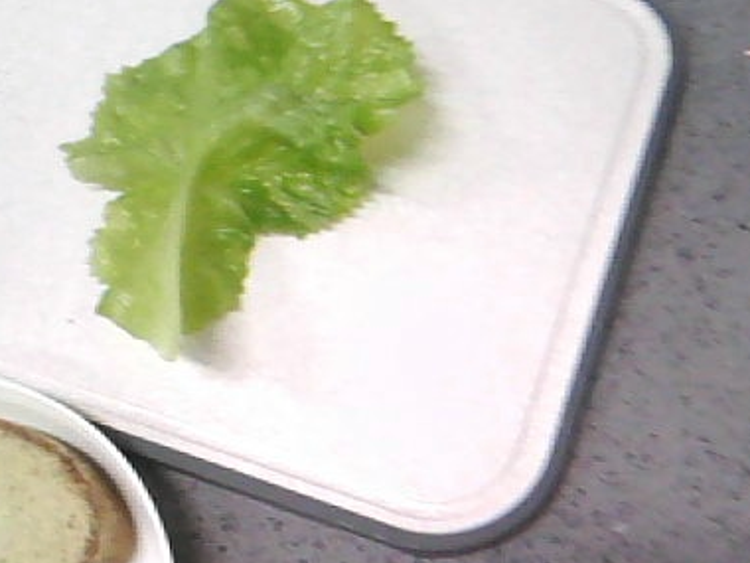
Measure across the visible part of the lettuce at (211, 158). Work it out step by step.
Physical size ≈ 13.6 cm
Edges: (91, 261), (380, 16)
Apparent size = √((380 − 91)² + (261 − 16)²) = 379 px
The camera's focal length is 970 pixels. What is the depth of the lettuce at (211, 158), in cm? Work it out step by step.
Depth = focal length × physical size ÷ apparent size = 970 × 13.6 ÷ 379 = 34.8 cm
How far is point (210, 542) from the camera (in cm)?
31.1
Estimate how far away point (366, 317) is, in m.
0.335
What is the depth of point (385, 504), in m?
0.305
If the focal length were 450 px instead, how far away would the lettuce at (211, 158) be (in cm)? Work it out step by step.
Depth = focal length × physical size ÷ apparent size = 450 × 13.6 ÷ 379 = 16.1 cm
